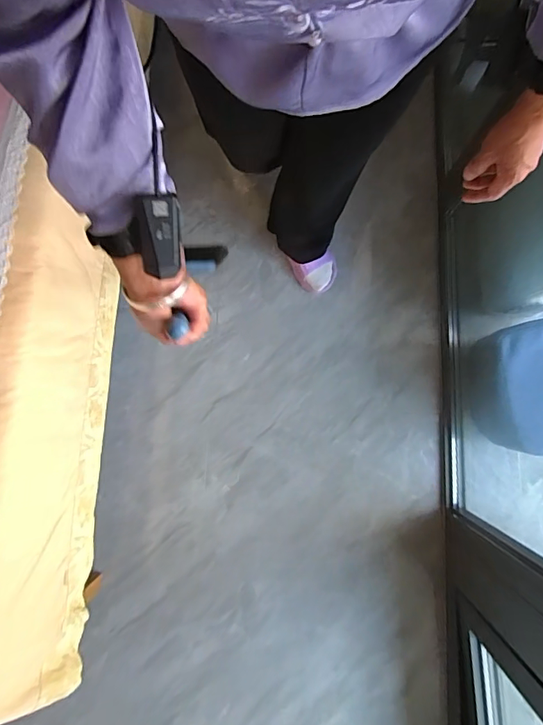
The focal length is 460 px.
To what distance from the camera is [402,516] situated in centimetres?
116.8

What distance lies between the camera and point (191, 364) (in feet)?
4.016

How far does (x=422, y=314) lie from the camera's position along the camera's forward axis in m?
1.189

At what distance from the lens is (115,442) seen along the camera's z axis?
1.181 meters

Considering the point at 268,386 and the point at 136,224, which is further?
the point at 268,386

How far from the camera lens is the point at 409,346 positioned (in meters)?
1.198

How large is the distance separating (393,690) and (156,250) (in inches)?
46.88

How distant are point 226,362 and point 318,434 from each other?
0.301m

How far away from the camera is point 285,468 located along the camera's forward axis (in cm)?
117.1

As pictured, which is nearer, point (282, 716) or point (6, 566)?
point (6, 566)

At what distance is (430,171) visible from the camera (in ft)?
4.012

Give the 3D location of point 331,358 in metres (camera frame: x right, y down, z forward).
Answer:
(0.164, -0.015, 1.224)

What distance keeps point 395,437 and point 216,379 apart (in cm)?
48.3

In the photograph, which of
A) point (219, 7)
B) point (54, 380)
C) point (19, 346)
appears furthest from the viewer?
point (54, 380)

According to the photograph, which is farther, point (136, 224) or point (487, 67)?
point (487, 67)

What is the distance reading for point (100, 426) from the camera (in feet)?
3.309

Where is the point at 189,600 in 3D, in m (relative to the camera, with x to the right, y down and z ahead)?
(-0.192, 0.561, 1.199)

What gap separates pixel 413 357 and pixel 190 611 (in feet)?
2.705

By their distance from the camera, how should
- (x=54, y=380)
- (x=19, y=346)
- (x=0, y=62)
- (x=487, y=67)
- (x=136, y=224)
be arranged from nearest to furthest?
(x=0, y=62)
(x=136, y=224)
(x=19, y=346)
(x=54, y=380)
(x=487, y=67)

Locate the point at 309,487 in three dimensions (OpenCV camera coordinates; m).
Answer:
(0.098, 0.303, 1.184)

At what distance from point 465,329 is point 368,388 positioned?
0.962 ft

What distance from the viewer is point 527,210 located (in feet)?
2.846

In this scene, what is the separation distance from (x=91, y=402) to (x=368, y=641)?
2.748 feet
